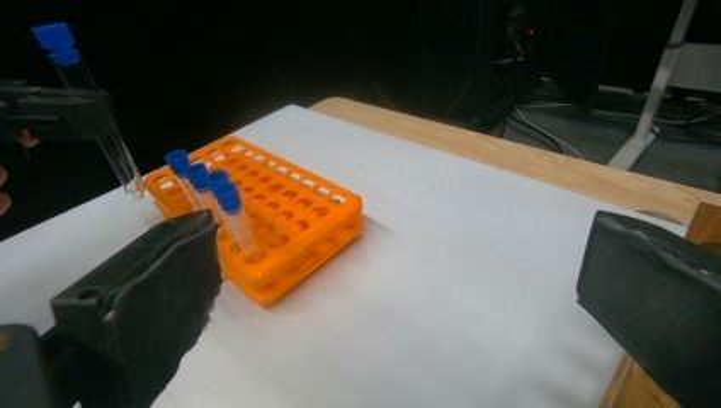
Find the distance between the blue-capped tube @ <227, 192> and the camera. -> 249 mm
Please report the distance between the lens and the orange rack. -> 332 mm
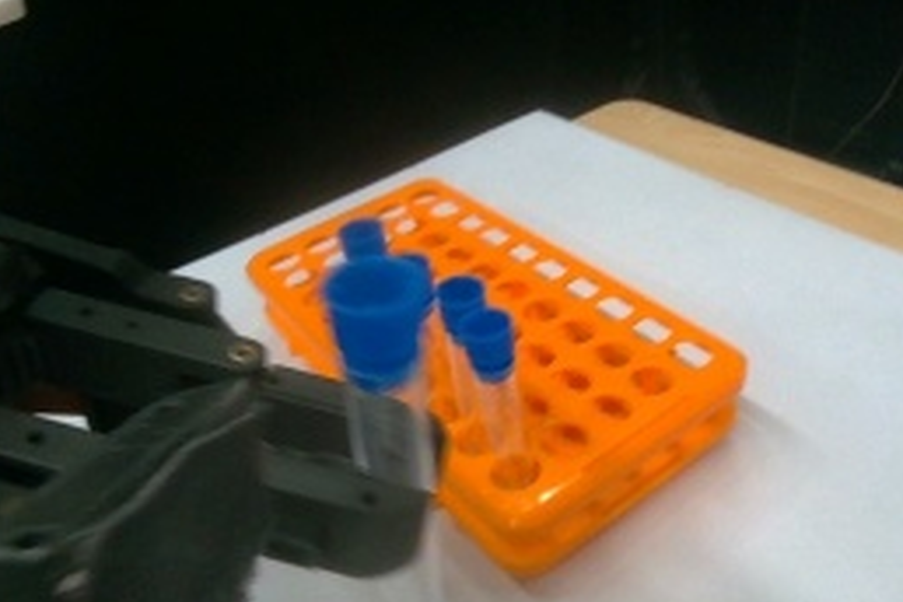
Find the distance between the orange rack and the camera. -> 301 mm
Please report the distance between the lens and the blue cap @ <376, 288>. -> 125 mm
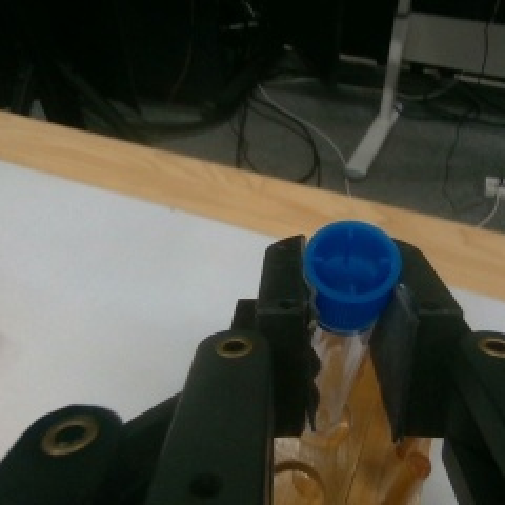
Find the distance between the blue cap and the camera. -> 89 mm
